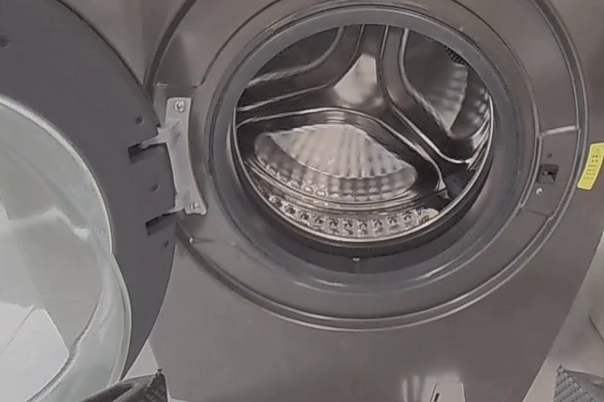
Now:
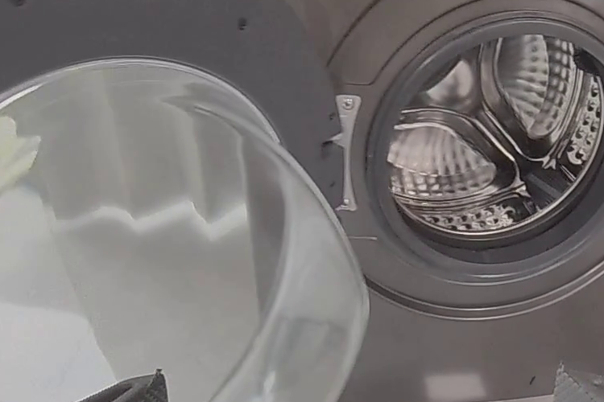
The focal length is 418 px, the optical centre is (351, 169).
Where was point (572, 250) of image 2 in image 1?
[454, 261]
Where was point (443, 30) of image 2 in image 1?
[266, 24]
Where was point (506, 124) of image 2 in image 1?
[420, 123]
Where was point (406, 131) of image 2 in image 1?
[318, 132]
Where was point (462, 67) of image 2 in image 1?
[366, 62]
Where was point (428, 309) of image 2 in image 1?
[303, 316]
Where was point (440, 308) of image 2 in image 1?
[316, 316]
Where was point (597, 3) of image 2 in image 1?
out of view
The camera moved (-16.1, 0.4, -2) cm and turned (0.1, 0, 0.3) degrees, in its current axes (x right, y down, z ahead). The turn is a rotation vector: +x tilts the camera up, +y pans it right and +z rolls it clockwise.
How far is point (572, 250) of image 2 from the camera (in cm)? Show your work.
In image 1: (454, 261)
Lens distortion: too large to triangulate
Depth ≈ 48.9 cm
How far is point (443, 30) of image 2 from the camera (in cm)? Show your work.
In image 1: (266, 24)
Lens distortion: too large to triangulate
Depth ≈ 37.3 cm
